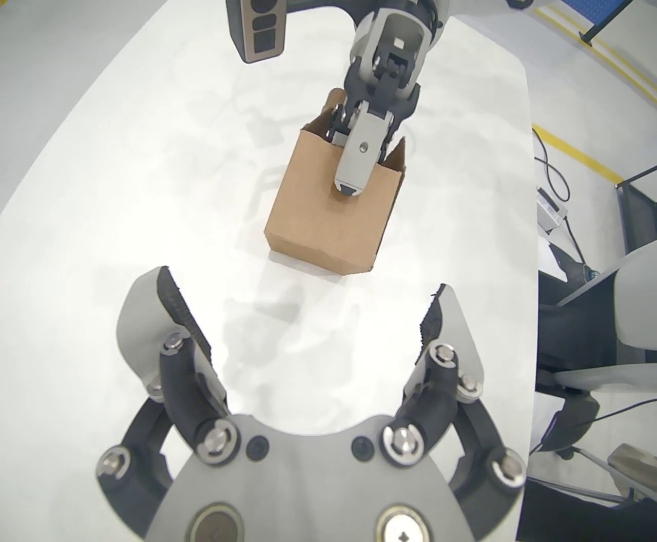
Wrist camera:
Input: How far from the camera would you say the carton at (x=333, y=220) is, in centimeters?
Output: approximately 18.1cm
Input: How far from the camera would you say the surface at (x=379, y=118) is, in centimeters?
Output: approximately 14.4cm
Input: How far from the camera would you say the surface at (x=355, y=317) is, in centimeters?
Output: approximately 24.7cm
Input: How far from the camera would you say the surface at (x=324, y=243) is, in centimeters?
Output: approximately 18.0cm
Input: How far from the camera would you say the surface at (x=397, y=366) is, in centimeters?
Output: approximately 24.4cm
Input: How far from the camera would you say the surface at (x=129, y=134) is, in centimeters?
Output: approximately 23.9cm
